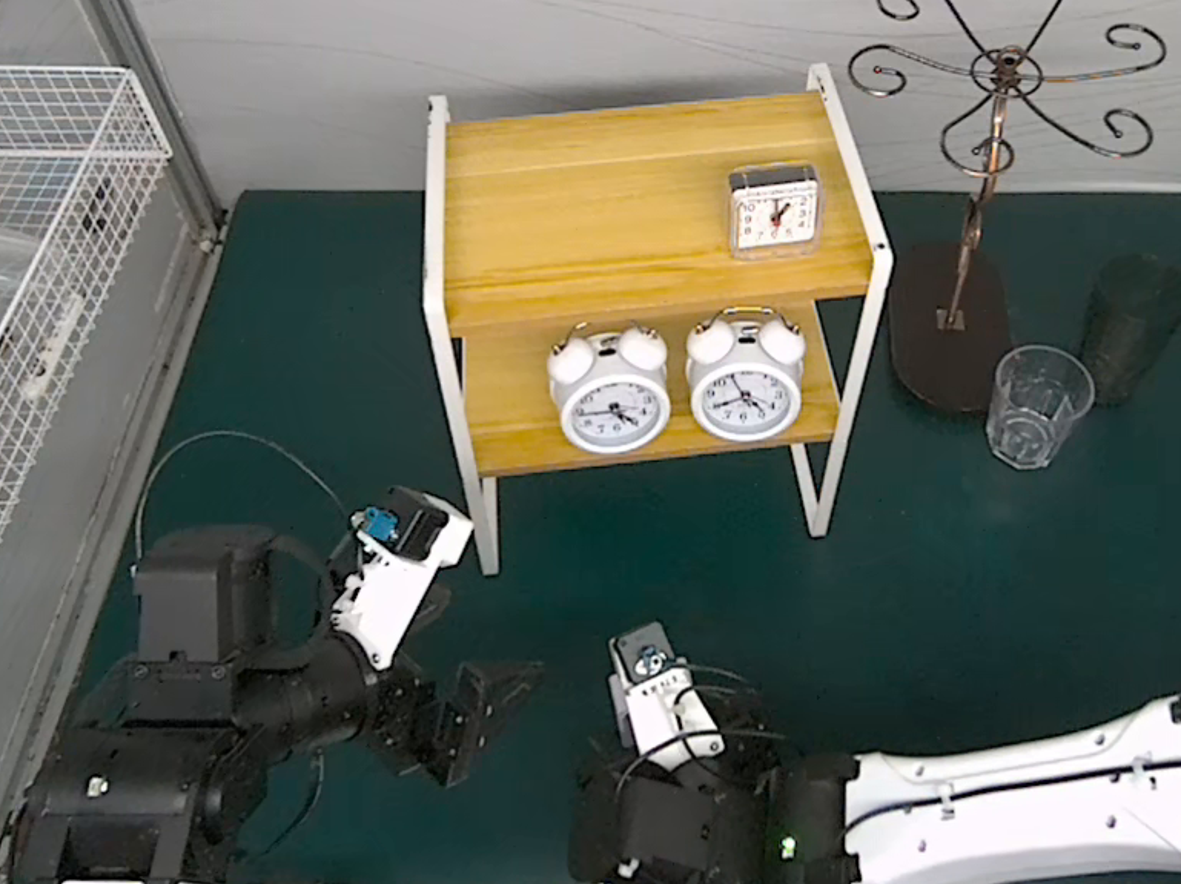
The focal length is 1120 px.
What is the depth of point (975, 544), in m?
1.002
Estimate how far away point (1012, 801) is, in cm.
50.1
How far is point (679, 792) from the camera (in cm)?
67.2
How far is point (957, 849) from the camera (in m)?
0.516
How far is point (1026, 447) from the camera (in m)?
1.018
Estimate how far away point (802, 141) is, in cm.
81.5
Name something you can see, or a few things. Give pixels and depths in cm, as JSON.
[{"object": "clear drinking glass", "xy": [1035, 392], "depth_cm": 103.7}, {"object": "copper wire cup stand", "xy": [949, 300], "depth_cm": 109.2}, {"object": "dark tinted glass", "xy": [1135, 304], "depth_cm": 98.5}]
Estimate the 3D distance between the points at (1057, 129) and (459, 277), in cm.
45.7
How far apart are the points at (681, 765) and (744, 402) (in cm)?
25.2
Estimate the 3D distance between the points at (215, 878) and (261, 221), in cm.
86.3
